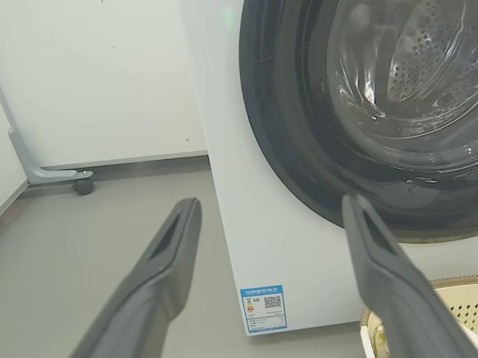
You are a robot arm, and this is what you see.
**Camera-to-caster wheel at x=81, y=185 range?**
Maybe 1171 millimeters.

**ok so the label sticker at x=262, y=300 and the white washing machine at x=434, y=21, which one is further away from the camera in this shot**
The label sticker, it's more distant.

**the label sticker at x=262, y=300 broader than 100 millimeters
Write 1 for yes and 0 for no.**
0

